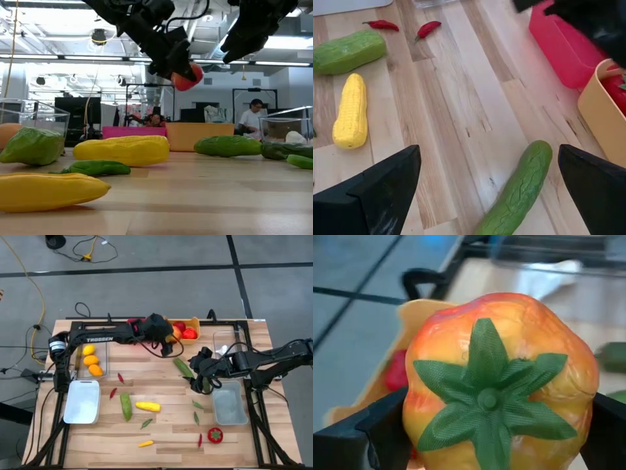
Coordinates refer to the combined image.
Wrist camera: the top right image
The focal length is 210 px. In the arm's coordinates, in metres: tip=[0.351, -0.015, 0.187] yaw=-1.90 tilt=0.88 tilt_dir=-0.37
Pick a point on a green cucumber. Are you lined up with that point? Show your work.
Green cucumber: at (520, 186)
Going straight down, the gripper lands at: (471, 205)
Offset right in the picture ~ 0.055 m
Offset up in the picture ~ 0.018 m
Picture right, in the arm's axes = (cos(yaw), sin(yaw)) = (cos(-1.90), sin(-1.90)) = (-0.323, -0.946)
Picture up, in the arm's axes = (-sin(yaw), cos(yaw)) = (0.946, -0.323)
Move = offset right * picture right + offset up * picture up = 0.055 * (-0.323, -0.946) + 0.018 * (0.946, -0.323) = (-0.001, -0.058) m
Target = tip + move = (0.351, -0.015) + (-0.001, -0.058) = (0.350, -0.073) m
Distance to move = sqrt((-0.001)**2 + (-0.058)**2) = 0.058 m
Lined up (within 0.02 m)? 0.058 >= 0.02, so no
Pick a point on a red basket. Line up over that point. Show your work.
Red basket: at (565, 46)
Going straight down, the gripper lands at: (471, 205)
Offset right in the picture ~ 0.143 m
Offset up in the picture ~ 0.227 m
Picture right, in the arm's axes = (cos(yaw), sin(yaw)) = (cos(-1.90), sin(-1.90)) = (-0.323, -0.946)
Picture up, in the arm's axes = (-sin(yaw), cos(yaw)) = (0.946, -0.323)
Move = offset right * picture right + offset up * picture up = 0.143 * (-0.323, -0.946) + 0.227 * (0.946, -0.323) = (0.169, -0.209) m
Target = tip + move = (0.351, -0.015) + (0.169, -0.209) = (0.520, -0.224) m
Distance to move = sqrt(0.169**2 + (-0.209)**2) = 0.269 m
Lined up before the move (within 0.02 m)? 0.269 >= 0.02, so no
